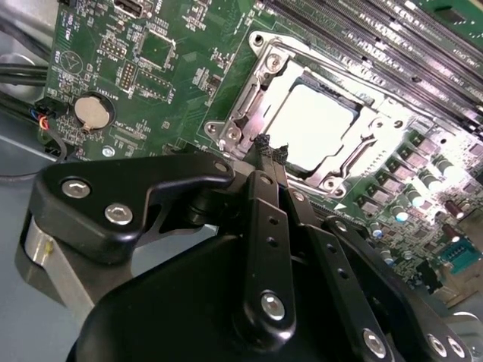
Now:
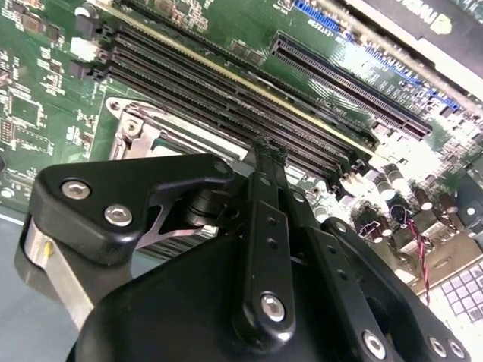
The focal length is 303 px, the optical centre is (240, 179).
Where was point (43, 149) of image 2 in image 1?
[162, 97]
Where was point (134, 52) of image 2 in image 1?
out of view
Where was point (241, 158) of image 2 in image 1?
[377, 101]
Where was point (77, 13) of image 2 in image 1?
out of view
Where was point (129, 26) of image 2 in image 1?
out of view
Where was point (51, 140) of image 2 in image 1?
[174, 84]
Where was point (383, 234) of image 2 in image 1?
out of view
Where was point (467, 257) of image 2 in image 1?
out of view
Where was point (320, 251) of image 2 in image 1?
on the gripper
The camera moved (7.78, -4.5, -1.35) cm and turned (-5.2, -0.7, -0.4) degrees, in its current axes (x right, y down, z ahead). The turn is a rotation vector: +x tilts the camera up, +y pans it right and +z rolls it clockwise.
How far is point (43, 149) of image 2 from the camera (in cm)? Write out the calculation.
Same point in image 1: (162, 97)
Lens distortion: small
With the camera's turn undone = (162, 97) rotated by (5.2, 0.7, 0.4) degrees = (164, 66)
Shift in x = 164 - 43 = 121 px
Pixels from centre = 164 - 240 = -76 px
Depth = (focal length · move right - pixels from centre · move ahead) / shift = (303 · 7.78 - (-76) · (-1.35)) / 121 = (2357.34 - 102.6) / 121 = 2254.74 / 121 = 18.6 cm
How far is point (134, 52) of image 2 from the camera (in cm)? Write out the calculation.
Same point in image 1: out of view, so can't triangulate
Depth ≈ 14.0 cm
